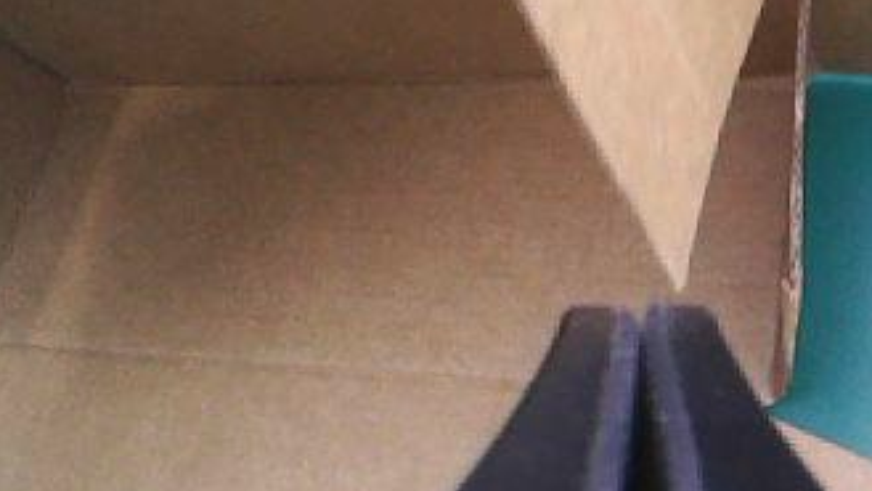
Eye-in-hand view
[INFO] left or right from the gripper to the box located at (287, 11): left
[INFO] the box forward separation from the fingertips along the approach axis: 10.9 in
